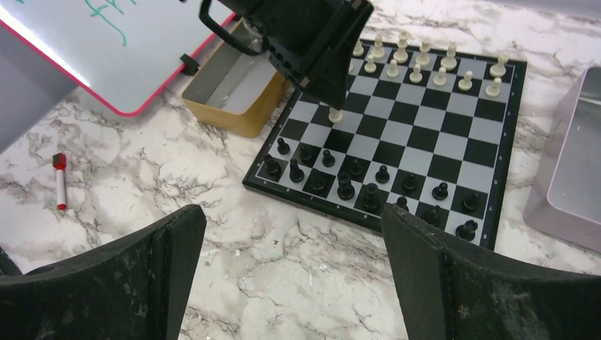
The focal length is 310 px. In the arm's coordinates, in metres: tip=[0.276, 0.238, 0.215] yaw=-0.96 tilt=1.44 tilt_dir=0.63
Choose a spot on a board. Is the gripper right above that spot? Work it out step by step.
Board: pixel (429, 130)
Where the gripper would land: (333, 293)
Error right in the picture ≈ 0.128 m
Error up in the picture ≈ 0.176 m
Picture right, in the arm's axes = (cos(yaw), sin(yaw)) = (cos(-0.96), sin(-0.96)) = (0.574, -0.819)
Picture up, in the arm's axes = (-sin(yaw), cos(yaw)) = (0.819, 0.574)
Move = error right * picture right + error up * picture up = 0.128 * (0.574, -0.819) + 0.176 * (0.819, 0.574) = (0.218, -0.004) m
Target = tip + move = (0.276, 0.238) + (0.218, -0.004) = (0.494, 0.234) m
Length of the move = sqrt(0.218^2 + (-0.004)^2) = 0.218 m
Lined up (within 0.02 m)? 0.218 >= 0.02, so no
